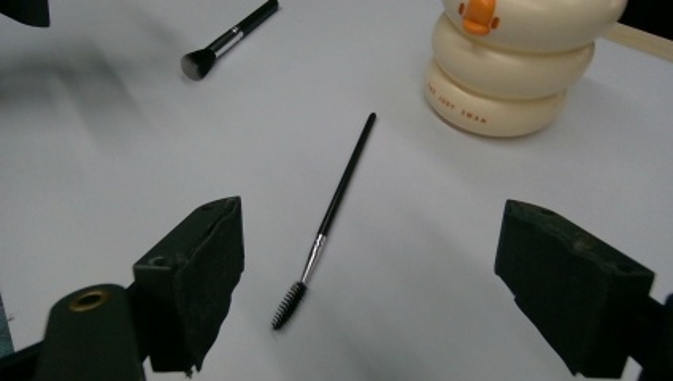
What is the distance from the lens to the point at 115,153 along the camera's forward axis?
0.812ft

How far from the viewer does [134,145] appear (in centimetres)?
25.2

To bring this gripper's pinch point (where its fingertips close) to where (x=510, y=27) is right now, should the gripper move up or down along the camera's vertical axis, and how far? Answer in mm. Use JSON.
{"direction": "up", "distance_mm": 97}

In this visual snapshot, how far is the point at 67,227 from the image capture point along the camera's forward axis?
0.209 metres

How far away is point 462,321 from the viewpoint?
167 mm

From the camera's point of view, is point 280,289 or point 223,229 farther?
point 280,289

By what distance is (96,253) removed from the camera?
0.648 feet

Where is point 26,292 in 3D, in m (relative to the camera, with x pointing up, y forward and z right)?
(-0.055, 0.184, -0.166)

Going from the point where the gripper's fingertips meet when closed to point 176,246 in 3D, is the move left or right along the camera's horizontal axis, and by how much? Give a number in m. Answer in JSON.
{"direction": "left", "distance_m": 0.042}

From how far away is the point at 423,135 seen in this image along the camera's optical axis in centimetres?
24.8

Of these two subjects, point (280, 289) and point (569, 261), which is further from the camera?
point (280, 289)

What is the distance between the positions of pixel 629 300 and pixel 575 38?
6.90 inches

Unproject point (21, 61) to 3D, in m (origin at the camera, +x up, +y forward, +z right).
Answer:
(0.126, 0.330, -0.302)

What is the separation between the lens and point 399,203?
21.1cm

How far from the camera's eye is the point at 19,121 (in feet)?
0.899

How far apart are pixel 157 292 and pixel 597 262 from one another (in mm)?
85

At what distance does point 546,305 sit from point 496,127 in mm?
177

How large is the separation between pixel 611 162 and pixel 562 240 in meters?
0.204

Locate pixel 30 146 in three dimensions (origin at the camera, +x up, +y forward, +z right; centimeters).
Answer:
(3.3, 25.5, -22.7)

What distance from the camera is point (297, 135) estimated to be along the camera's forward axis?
25.2cm

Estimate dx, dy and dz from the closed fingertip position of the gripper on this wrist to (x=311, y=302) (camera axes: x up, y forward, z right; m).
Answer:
(-0.048, 0.063, -0.021)

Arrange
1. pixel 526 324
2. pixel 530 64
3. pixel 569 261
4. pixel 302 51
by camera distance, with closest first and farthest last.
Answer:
pixel 569 261 < pixel 526 324 < pixel 530 64 < pixel 302 51

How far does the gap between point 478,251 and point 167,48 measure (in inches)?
13.12

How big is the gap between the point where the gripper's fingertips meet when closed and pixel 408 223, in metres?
0.097

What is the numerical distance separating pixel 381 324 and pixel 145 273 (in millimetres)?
129

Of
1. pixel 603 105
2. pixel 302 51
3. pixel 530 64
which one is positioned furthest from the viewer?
pixel 302 51

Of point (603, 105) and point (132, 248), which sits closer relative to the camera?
point (132, 248)
